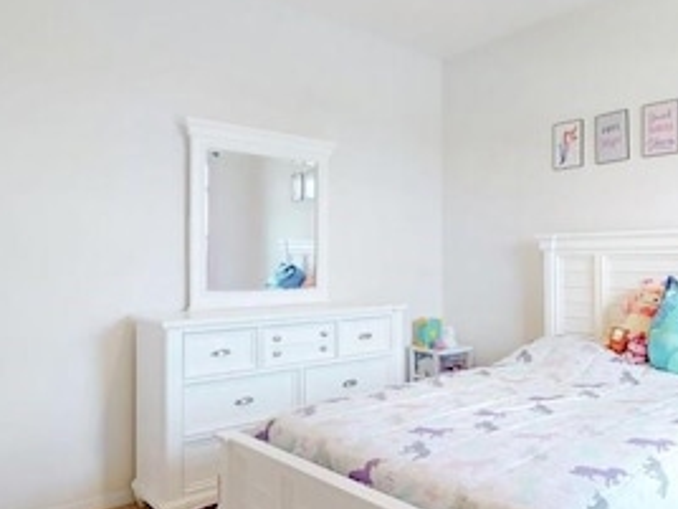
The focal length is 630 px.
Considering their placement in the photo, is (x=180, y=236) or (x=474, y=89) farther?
(x=474, y=89)

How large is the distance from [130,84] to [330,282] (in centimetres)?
144

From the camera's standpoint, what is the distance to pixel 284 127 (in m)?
3.84

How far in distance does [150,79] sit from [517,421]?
247cm

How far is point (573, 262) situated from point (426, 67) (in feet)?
6.04

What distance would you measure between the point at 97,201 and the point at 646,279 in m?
2.65

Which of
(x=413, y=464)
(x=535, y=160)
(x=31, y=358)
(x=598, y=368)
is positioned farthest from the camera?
(x=535, y=160)

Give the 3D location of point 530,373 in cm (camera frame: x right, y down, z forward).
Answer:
(88, 54, 273)

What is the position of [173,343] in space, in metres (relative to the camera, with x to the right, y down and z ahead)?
(-0.68, 0.40, 2.92)

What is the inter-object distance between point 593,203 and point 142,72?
238cm

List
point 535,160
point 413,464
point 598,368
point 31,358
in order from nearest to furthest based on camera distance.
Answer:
point 413,464 → point 598,368 → point 31,358 → point 535,160

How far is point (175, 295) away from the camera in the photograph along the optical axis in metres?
3.44

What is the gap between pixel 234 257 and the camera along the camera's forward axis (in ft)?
11.9

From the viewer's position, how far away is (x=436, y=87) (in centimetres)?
452

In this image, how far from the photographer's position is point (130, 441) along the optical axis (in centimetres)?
324

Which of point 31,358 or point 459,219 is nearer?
point 31,358

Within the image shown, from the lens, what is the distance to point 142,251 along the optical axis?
336 cm

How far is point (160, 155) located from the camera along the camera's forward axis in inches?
135

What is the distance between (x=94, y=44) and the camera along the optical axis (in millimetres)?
3300

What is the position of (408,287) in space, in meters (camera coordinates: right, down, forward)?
(0.50, 0.23, 4.27)

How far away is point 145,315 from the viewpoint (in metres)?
3.28

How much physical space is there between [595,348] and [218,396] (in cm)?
178

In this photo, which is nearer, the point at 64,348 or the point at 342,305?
the point at 64,348
